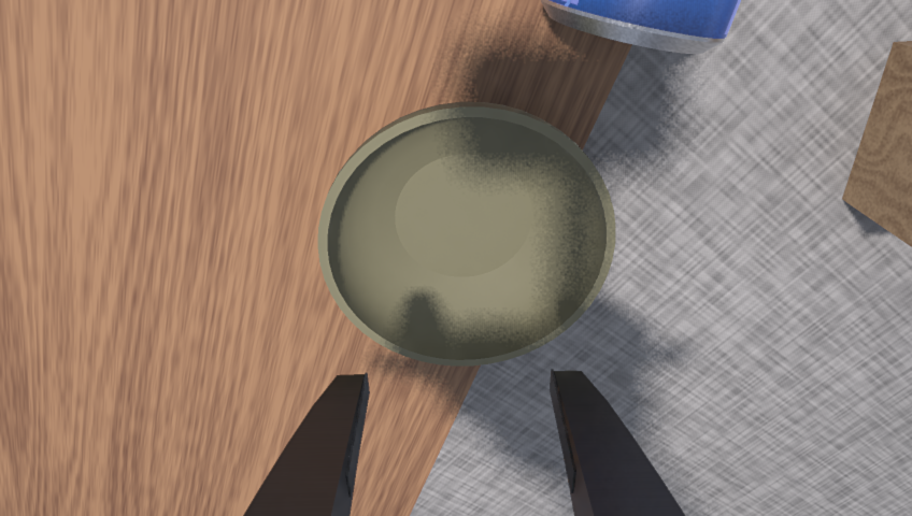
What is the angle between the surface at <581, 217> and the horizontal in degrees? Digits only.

47

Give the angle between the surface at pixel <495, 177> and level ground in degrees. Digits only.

0

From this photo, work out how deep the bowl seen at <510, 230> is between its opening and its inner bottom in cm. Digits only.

2.6

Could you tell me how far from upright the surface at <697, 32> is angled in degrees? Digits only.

70

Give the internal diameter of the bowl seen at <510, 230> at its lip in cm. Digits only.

9.7

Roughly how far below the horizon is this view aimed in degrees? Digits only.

59

